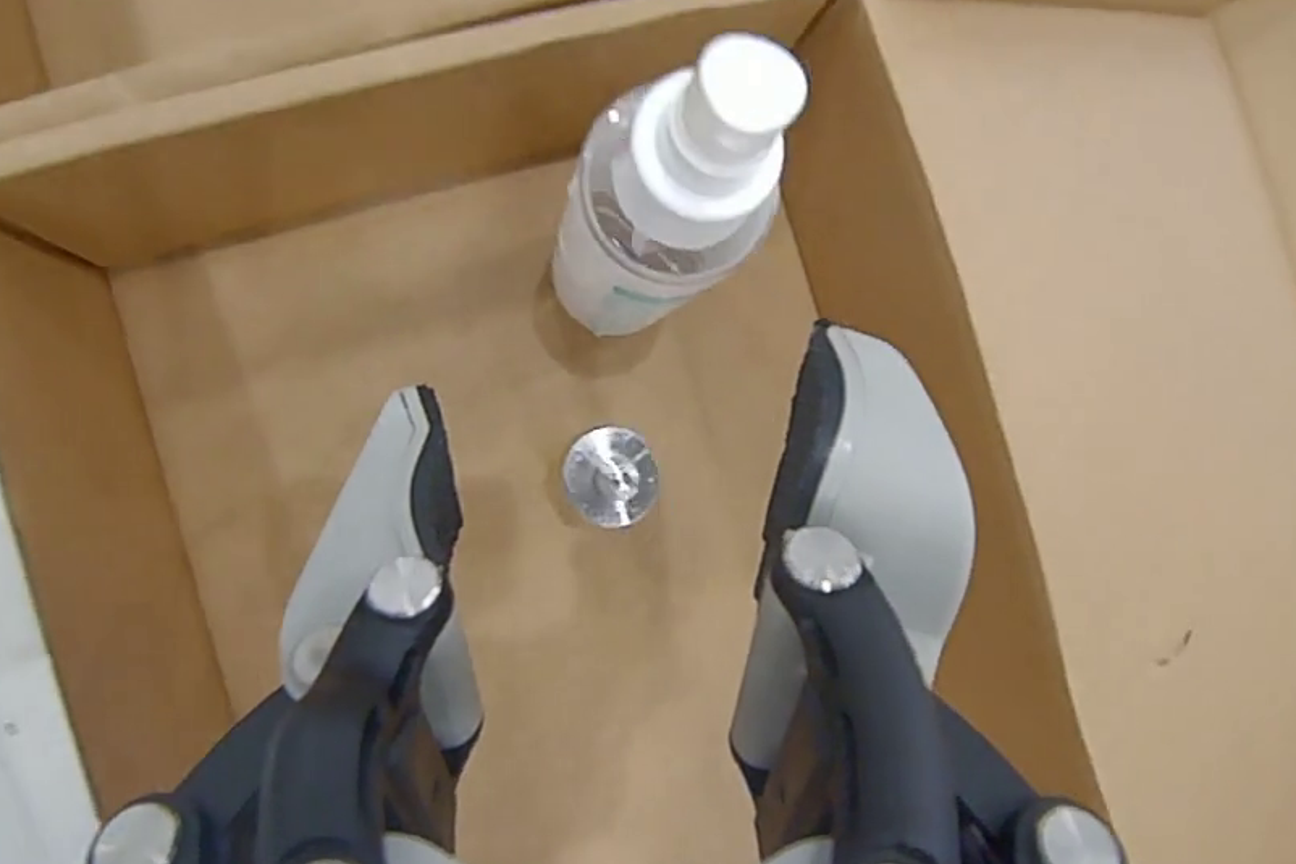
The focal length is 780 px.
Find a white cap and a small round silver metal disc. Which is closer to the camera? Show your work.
White cap: at (674, 196), depth ~ 12.7 cm
Small round silver metal disc: at (614, 477), depth ~ 22.5 cm
Comparison: 12.7 < 22.5
Closer to the camera: white cap
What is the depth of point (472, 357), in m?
0.23
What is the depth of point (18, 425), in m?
0.16
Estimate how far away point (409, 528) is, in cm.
10.0
